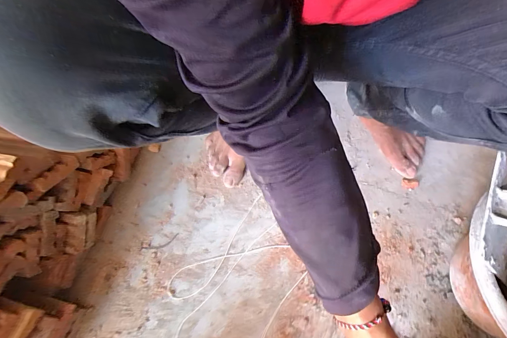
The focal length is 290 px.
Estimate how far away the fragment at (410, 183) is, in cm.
52.7
